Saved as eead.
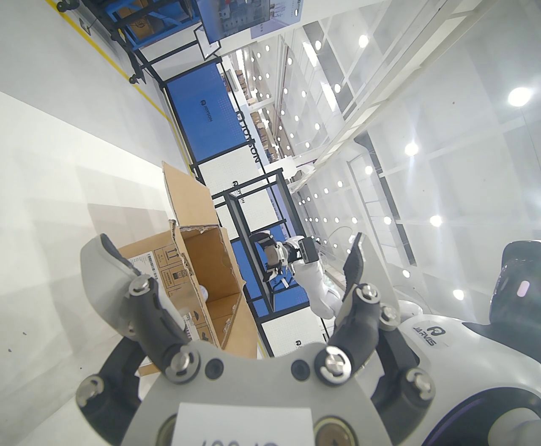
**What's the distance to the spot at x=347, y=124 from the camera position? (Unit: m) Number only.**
4.48

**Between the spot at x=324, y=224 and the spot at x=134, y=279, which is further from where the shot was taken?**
spot at x=324, y=224

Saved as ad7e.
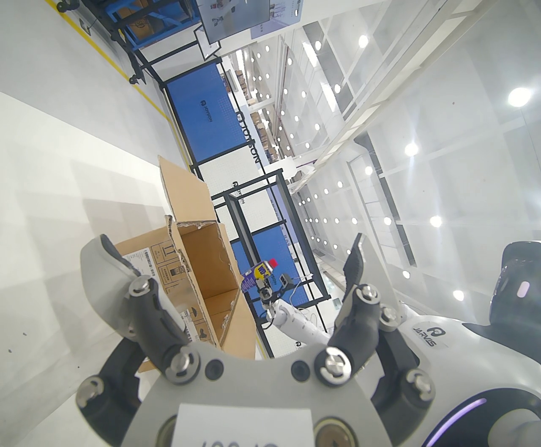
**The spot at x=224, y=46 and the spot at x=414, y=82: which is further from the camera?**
spot at x=414, y=82

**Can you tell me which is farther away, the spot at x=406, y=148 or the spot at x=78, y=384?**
spot at x=406, y=148

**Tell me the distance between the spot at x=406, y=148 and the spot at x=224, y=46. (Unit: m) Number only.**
3.97

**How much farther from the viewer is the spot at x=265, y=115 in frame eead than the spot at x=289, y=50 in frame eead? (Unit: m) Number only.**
1.15

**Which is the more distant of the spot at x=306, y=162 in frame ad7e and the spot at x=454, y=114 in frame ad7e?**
spot at x=306, y=162 in frame ad7e

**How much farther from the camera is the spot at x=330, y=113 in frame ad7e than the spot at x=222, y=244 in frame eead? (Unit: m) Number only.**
4.27

